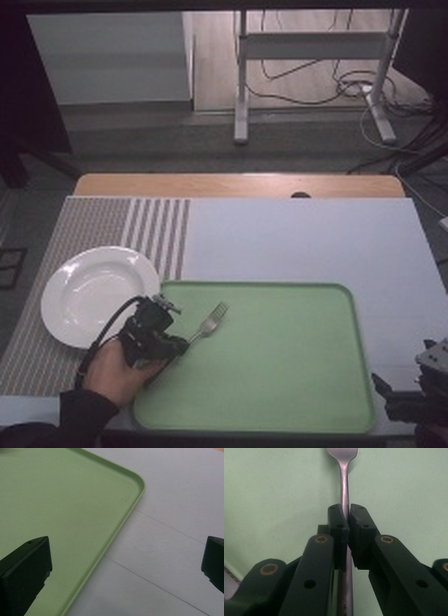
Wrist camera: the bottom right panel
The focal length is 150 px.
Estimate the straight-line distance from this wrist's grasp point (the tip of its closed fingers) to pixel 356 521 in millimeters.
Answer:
20

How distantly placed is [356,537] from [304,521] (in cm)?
4.8

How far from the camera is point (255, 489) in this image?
0.110m

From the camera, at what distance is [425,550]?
13.9 cm

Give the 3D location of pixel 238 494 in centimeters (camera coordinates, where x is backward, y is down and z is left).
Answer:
(-10.7, -2.7, 6.9)

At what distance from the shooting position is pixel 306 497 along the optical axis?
11.8 centimetres

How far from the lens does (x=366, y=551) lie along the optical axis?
3.31 inches

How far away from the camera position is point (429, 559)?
139mm

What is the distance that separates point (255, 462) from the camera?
0.112 metres

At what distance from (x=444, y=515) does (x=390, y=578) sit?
0.407ft

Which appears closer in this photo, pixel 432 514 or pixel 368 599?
pixel 368 599

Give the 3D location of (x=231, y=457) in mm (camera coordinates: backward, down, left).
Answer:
(-108, -54, 75)

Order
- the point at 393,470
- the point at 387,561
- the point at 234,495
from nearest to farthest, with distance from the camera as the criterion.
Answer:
the point at 387,561 → the point at 234,495 → the point at 393,470

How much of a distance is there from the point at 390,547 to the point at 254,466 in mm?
110

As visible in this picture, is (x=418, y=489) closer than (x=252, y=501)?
No

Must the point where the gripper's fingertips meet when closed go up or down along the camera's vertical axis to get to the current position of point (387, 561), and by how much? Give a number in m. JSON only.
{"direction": "down", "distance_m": 0.017}

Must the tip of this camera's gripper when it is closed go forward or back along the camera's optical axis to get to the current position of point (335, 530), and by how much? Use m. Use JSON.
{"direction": "back", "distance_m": 0.024}

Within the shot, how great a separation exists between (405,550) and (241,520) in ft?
0.349

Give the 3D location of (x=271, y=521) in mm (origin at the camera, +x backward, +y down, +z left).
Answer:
(-111, -8, 47)

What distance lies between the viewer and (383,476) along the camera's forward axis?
5.28 inches

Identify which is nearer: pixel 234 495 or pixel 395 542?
pixel 395 542

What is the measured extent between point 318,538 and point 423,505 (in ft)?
0.372

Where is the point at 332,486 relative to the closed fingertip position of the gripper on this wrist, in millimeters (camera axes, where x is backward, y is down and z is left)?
(-15, -32, 7)

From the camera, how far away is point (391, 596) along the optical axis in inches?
2.40

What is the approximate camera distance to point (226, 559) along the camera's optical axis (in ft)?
0.332

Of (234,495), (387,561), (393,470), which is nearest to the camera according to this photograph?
(387,561)

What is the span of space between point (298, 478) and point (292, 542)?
0.164 ft
